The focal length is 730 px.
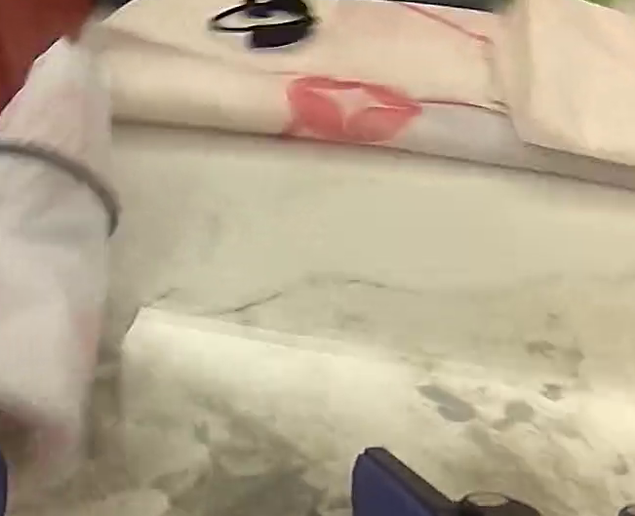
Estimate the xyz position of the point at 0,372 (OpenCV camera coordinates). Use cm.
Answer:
(-7.2, 2.6, 15.5)

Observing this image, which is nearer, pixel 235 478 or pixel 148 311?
pixel 235 478

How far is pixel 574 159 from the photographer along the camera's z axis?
26.1 centimetres

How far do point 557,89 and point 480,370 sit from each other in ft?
0.43

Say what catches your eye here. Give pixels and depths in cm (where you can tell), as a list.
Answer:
- counter [466,362]: 19.9 cm
- rolled shopping bag [6,266]

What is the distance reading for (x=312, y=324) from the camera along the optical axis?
0.694ft

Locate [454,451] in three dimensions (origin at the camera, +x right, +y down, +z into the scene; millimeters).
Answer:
(35, 47, 177)

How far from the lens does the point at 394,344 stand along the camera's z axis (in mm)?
205

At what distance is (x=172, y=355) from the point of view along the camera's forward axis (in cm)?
20.2

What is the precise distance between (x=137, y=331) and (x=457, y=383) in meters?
0.09

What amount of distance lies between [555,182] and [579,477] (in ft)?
0.42

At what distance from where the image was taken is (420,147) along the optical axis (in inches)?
10.87

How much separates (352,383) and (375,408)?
1.0 cm

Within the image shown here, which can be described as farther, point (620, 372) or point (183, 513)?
point (620, 372)

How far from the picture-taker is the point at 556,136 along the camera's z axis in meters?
0.26

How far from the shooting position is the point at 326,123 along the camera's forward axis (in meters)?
0.28

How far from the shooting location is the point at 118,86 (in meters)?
0.29
